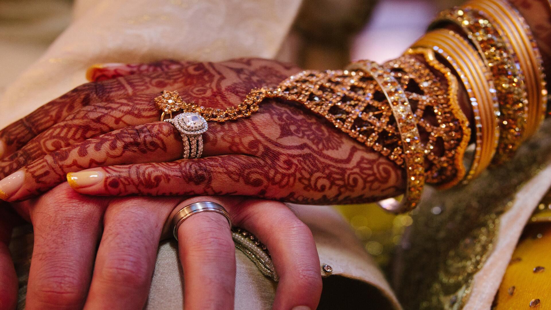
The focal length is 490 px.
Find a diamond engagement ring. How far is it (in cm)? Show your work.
Position in the image: (190, 132)
Edges: (185, 112), (197, 158)
Size in pixels = √((197 - 185)² + (158 - 112)²) = 48 px
True size ≈ 1.8 cm
Depth = focal length · true size / size in pixels = 490 · 1.8 / 48 = 18.4 cm
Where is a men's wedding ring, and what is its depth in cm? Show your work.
Position in the image: (195, 211)
Edges: (172, 220), (223, 207)
Size in pixels = √((223 - 172)² + (220 - 207)²) = 53 px
True size ≈ 1.9 cm
Depth = focal length · true size / size in pixels = 490 · 1.9 / 53 = 17.6 cm
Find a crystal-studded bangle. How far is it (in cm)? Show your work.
Position in the image: (500, 71)
Edges: (468, 7), (522, 141)
Size in pixels = √((522 - 468)² + (141 - 7)²) = 144 px
True size ≈ 6.9 cm
Depth = focal length · true size / size in pixels = 490 · 6.9 / 144 = 23.5 cm
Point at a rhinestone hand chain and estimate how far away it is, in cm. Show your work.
Position in the image: (434, 114)
Edges: (415, 49), (455, 183)
Size in pixels = √((455 - 415)² + (183 - 49)²) = 140 px
True size ≈ 6.4 cm
Depth = focal length · true size / size in pixels = 490 · 6.4 / 140 = 22.4 cm
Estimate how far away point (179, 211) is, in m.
0.18
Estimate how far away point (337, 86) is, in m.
0.22
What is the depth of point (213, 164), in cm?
18.3
